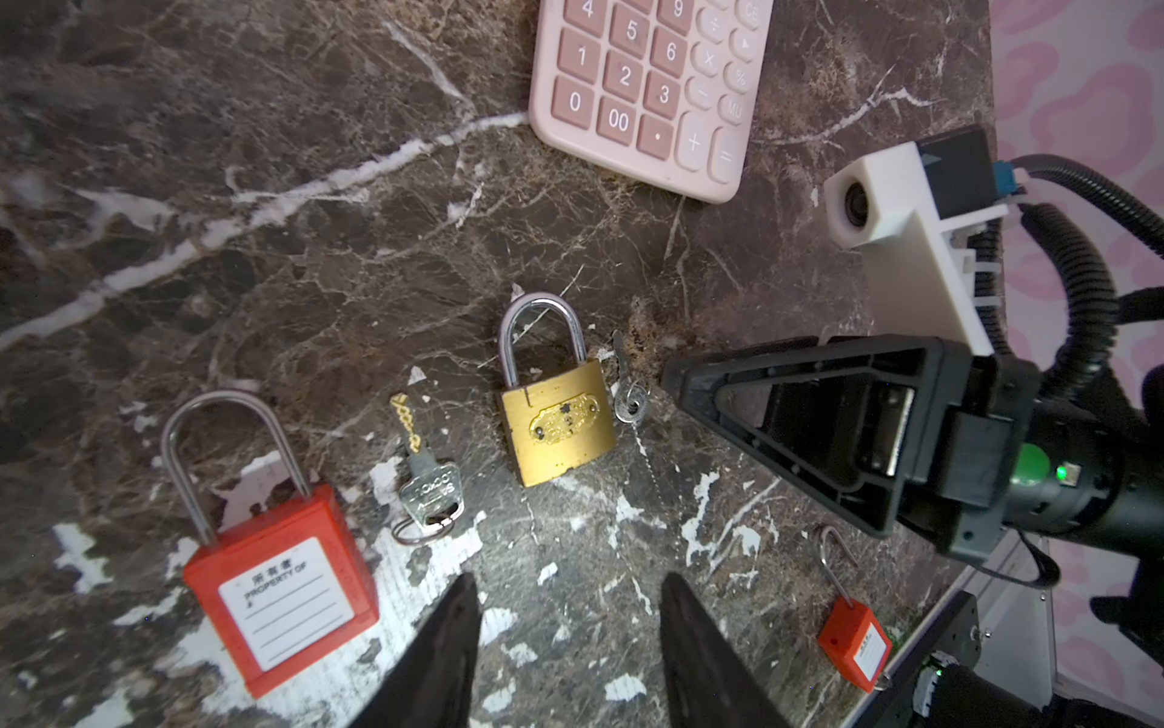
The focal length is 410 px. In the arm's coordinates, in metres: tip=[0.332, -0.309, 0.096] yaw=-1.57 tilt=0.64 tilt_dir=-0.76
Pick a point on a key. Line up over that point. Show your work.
Key: at (430, 494)
Spot straight below the gripper: (466, 489)
Offset right in the picture: about -0.015 m
Offset up in the picture: about 0.001 m
Picture right, in the arm's axes = (cos(yaw), sin(yaw)) = (cos(-1.57), sin(-1.57)) = (0.001, -1.000)
Picture up, in the arm's axes = (-sin(yaw), cos(yaw)) = (1.000, 0.001)
Move = offset right * picture right + offset up * picture up = -0.015 * (0.001, -1.000) + 0.001 * (1.000, 0.001) = (0.001, 0.015) m
Target = tip + move = (0.332, -0.309) + (0.001, 0.015) = (0.333, -0.294) m
Length of the move = sqrt(0.001^2 + 0.015^2) = 0.015 m
Already lined up (within 0.02 m)? 0.015 < 0.02, so yes
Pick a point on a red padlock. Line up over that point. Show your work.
Red padlock: at (855, 643)
Spot straight below the gripper: (466, 489)
Offset right in the picture: about 0.260 m
Offset up in the picture: about -0.130 m
Picture right, in the arm's axes = (cos(yaw), sin(yaw)) = (cos(-1.57), sin(-1.57)) = (0.001, -1.000)
Picture up, in the arm's axes = (-sin(yaw), cos(yaw)) = (1.000, 0.001)
Move = offset right * picture right + offset up * picture up = 0.260 * (0.001, -1.000) + (-0.130) * (1.000, 0.001) = (-0.130, -0.260) m
Target = tip + move = (0.332, -0.309) + (-0.130, -0.260) = (0.202, -0.569) m
Length of the move = sqrt((-0.130)^2 + (-0.260)^2) = 0.291 m
Already lined up (within 0.02 m)? 0.291 >= 0.02, so no
